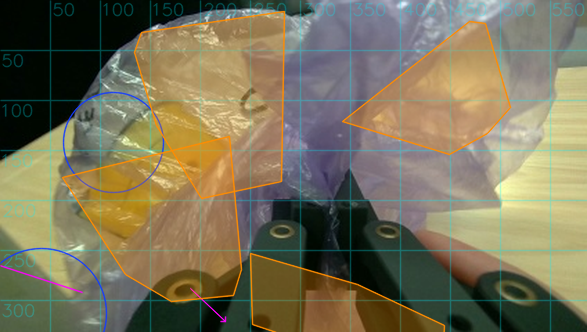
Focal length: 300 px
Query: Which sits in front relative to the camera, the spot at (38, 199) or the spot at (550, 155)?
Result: the spot at (550, 155)
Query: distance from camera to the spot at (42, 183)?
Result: 37.1 centimeters
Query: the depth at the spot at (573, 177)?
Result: 20.4 centimeters
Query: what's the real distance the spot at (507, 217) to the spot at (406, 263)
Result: 17.4 centimeters
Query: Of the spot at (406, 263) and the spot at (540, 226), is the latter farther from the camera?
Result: yes
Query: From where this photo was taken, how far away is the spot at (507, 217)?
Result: 19.1 centimeters
